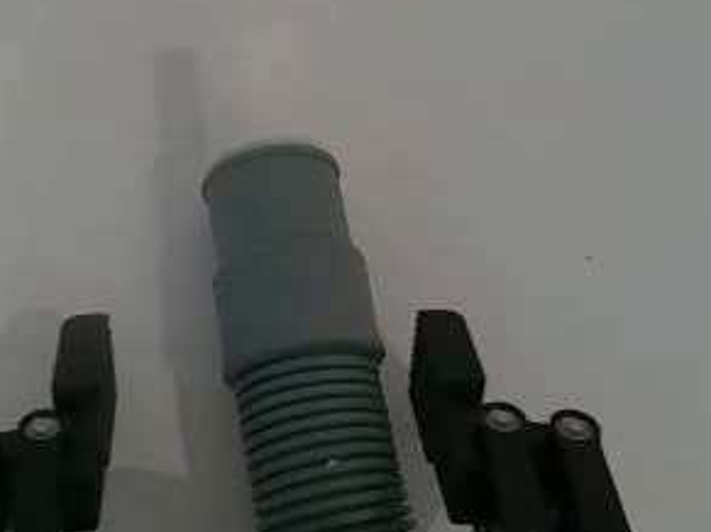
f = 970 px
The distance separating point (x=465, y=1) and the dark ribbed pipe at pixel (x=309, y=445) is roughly 0.10 m.
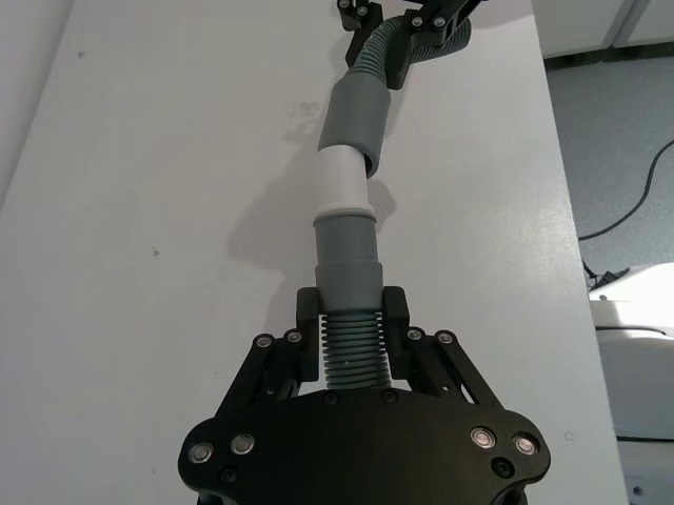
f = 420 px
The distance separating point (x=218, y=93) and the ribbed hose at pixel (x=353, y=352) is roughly 0.30 m.
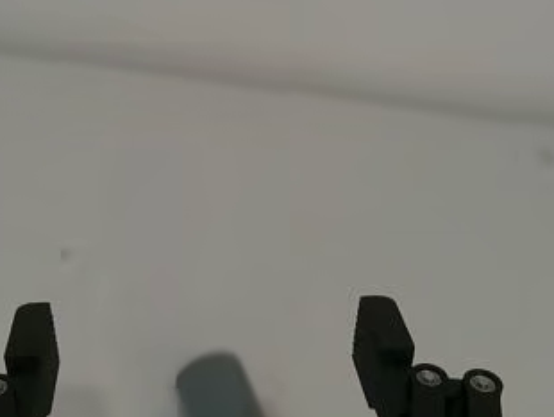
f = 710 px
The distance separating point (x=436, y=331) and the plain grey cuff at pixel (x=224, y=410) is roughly 0.10 m.
